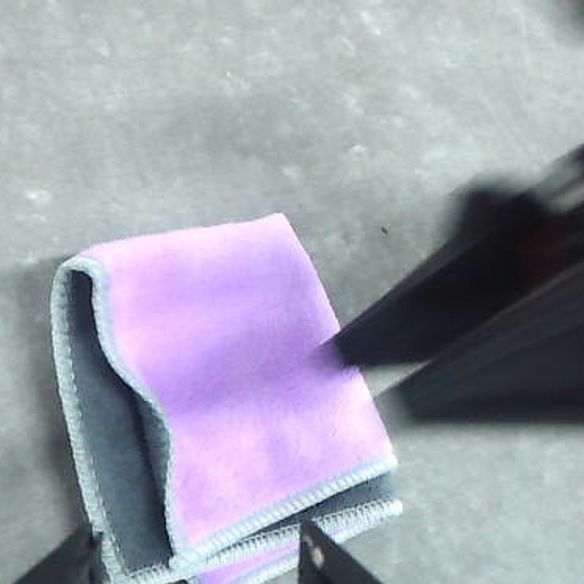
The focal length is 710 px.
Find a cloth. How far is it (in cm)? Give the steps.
Position in the image: (216, 423)
Edge pixels: (162, 233), (269, 576)
Span in the image = √((269 - 162)² + (576 - 233)²) = 359 px
True span ≈ 13.4 cm
Distance = focal length × true span / span in the image = 710 × 13.4 / 359 = 26.5 cm
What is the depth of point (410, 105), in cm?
40.7
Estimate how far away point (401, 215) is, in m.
0.37
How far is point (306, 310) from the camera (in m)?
0.28
